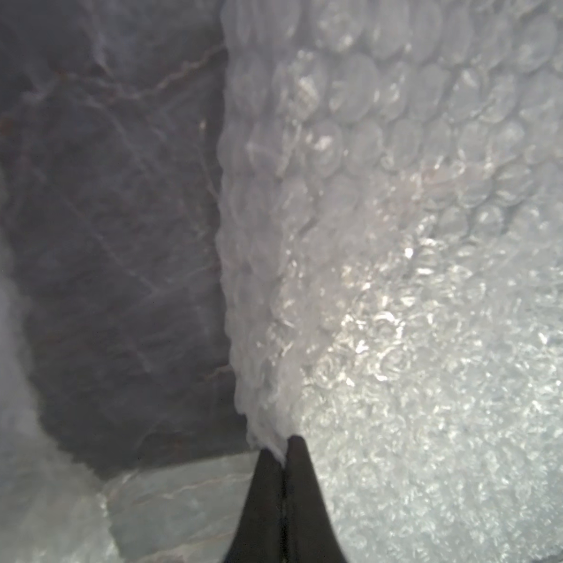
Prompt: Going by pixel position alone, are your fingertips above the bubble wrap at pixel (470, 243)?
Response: no

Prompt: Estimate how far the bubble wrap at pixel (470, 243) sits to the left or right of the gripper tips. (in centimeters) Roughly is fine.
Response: 5 cm right

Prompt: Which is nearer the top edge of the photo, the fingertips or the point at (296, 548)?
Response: the fingertips

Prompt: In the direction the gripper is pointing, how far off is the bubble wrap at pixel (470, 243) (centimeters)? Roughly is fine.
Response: around 2 cm

